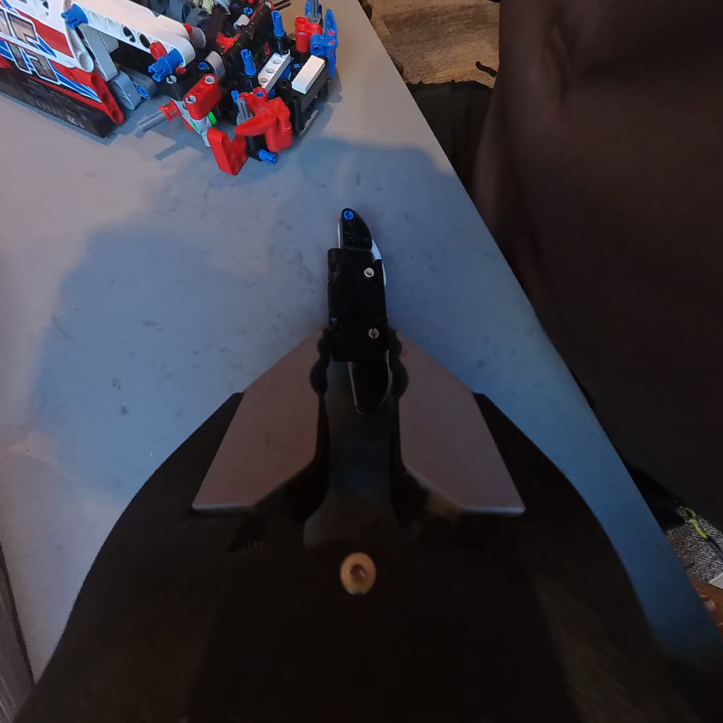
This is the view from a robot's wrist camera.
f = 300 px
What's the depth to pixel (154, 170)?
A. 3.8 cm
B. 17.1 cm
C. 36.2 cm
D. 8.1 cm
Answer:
B
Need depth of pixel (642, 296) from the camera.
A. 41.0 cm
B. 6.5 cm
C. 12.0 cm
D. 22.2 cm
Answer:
C
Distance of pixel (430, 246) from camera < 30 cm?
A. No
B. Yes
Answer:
B
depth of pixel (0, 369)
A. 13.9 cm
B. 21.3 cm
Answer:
A
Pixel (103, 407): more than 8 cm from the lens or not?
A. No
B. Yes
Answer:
B
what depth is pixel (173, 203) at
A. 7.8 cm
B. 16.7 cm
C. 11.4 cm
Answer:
B
